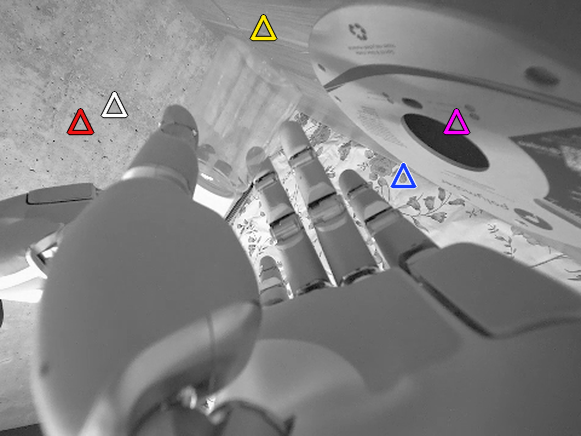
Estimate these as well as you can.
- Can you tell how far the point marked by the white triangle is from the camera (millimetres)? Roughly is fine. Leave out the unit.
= 629
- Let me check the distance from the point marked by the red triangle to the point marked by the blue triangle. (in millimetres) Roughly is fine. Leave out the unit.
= 762
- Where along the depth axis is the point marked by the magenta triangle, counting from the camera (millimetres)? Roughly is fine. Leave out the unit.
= 144
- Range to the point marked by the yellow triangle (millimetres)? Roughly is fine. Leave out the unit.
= 414
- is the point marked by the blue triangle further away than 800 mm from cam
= no
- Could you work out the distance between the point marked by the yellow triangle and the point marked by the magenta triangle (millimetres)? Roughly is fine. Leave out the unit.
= 372
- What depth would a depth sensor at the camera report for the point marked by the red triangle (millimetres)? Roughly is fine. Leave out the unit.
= 603
